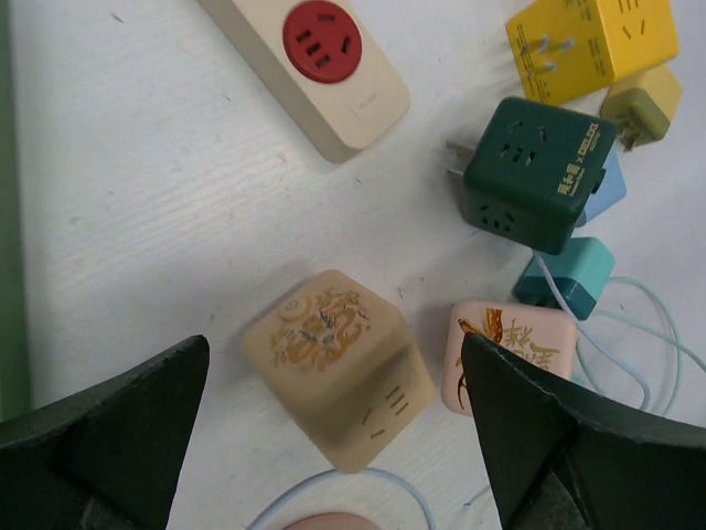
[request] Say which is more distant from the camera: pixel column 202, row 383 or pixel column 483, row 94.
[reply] pixel column 483, row 94
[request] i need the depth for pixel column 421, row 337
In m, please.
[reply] 0.247
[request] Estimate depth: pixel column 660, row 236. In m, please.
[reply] 0.330
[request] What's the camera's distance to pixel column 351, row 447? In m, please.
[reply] 0.158
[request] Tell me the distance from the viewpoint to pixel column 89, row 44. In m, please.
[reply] 0.179
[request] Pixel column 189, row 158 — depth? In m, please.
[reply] 0.196
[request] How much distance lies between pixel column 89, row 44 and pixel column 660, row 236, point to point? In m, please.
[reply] 0.384
